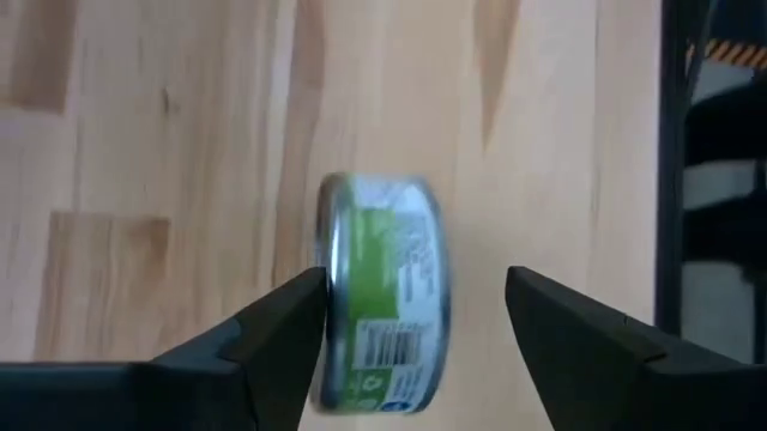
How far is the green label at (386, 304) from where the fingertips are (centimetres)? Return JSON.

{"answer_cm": 1.5}

